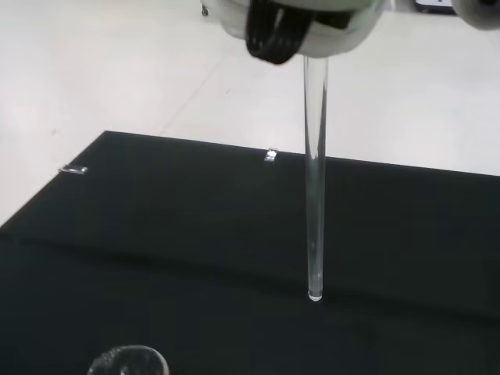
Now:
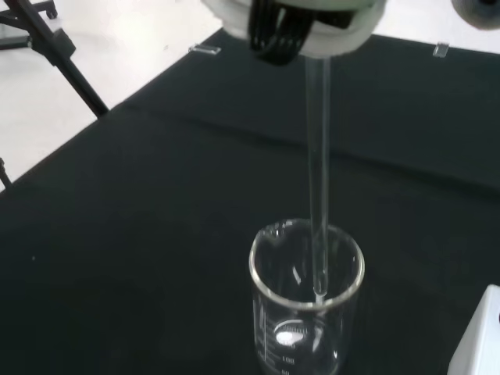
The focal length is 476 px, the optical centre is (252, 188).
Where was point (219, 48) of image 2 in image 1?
[86, 168]
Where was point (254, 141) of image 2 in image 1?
[113, 258]
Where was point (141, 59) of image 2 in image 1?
[28, 147]
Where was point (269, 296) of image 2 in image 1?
out of view
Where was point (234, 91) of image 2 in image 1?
[98, 210]
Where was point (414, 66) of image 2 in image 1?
[248, 174]
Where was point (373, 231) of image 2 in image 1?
[204, 329]
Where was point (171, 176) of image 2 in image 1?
[38, 302]
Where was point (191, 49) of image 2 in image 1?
[60, 170]
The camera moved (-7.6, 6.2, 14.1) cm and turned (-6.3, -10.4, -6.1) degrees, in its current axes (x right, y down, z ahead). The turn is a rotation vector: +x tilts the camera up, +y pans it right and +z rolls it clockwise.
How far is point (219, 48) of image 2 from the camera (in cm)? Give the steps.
In image 1: (86, 168)
Lens distortion: small
Without the rotation = (86, 168) rotated by (6.3, 10.4, 6.1) degrees = (182, 105)
Disparity in y = 105 - 48 = 57 px
Pixels from centre = 105 - 188 = -83 px
Depth = (focal length × move down - pixels from centre × move ahead) / disparity = (476 × 6.2 - (-83) × 14.1) / 57 = (2951.2 - (-1170.3)) / 57 = 4121.5 / 57 = 72.3 cm
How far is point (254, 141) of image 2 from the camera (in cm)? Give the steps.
In image 1: (113, 258)
Lens distortion: small
Without the rotation = (113, 258) rotated by (6.3, 10.4, 6.1) degrees = (200, 194)
Disparity in x = 200 - 254 = -54 px
Pixels from centre = 200 - 252 = -52 px
Depth = (focal length × move right - pixels from centre × move ahead) / disparity = (476 × (-7.6) - (-52) × 14.1) / (-54) = (-3617.6 - (-733.2)) / (-54) = -2884.4 / (-54) = 53.4 cm
